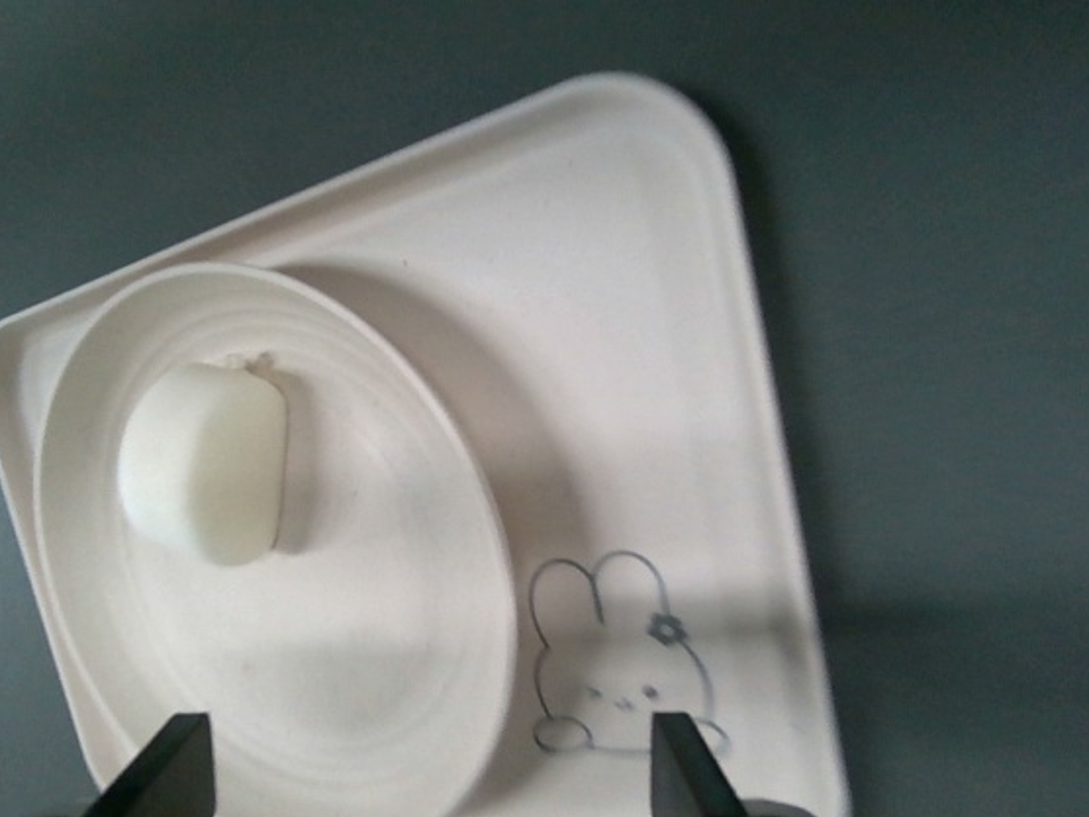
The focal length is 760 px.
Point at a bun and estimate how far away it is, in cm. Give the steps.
Location: (210, 467)
Edge pixels: (192, 555), (212, 364)
Apparent span = sqrt((212 - 192)**2 + (555 - 364)**2) = 192 px
Actual span ~ 6.3 cm
Distance = focal length * actual span / apparent span = 760 * 6.3 / 192 = 24.9 cm
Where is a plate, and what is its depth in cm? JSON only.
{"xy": [328, 667], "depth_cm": 27.5}
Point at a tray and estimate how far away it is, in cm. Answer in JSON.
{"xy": [619, 355], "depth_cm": 20.7}
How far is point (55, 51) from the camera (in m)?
0.28
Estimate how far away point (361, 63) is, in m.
0.23
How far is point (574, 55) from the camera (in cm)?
19.8
